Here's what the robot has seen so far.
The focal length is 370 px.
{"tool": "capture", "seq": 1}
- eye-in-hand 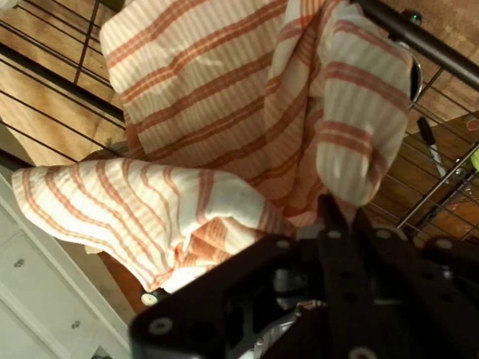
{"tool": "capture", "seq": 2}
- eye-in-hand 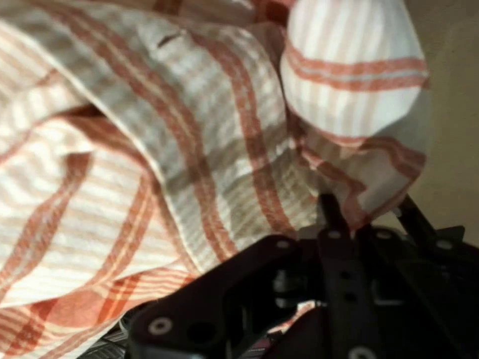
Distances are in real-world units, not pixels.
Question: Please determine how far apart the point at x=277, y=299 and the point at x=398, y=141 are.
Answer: 7.7 cm.

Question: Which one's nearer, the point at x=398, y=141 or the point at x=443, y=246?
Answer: The point at x=443, y=246.

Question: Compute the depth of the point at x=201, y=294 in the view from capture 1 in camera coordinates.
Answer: 9.7 cm.

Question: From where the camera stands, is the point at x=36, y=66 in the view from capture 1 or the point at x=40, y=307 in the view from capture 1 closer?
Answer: The point at x=36, y=66 in the view from capture 1.

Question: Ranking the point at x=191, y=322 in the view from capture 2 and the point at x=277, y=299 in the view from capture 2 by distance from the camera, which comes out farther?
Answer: The point at x=277, y=299 in the view from capture 2.

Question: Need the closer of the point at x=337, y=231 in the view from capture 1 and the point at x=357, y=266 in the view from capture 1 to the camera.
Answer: The point at x=357, y=266 in the view from capture 1.

